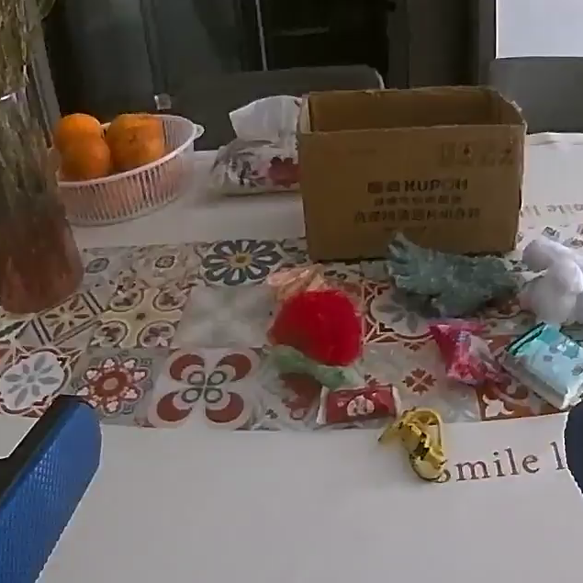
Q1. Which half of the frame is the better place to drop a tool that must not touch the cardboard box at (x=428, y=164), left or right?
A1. left

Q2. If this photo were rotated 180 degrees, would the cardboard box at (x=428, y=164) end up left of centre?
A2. yes

